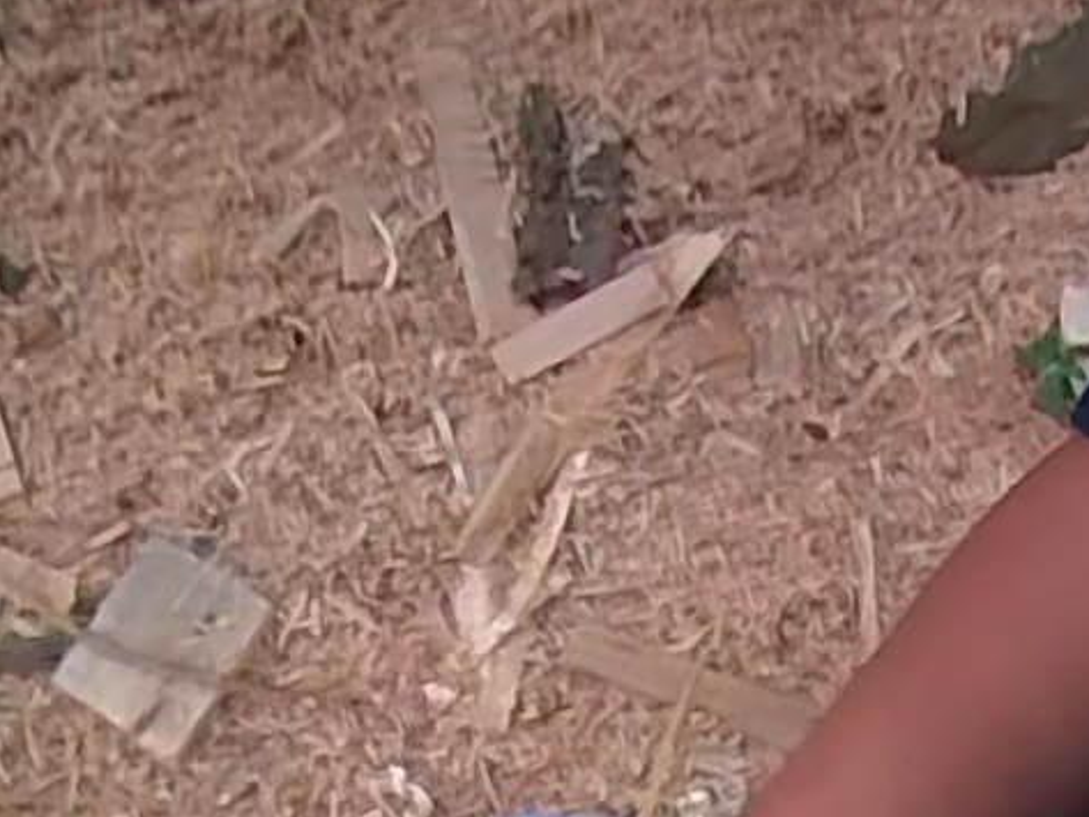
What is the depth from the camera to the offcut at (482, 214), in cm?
89.2
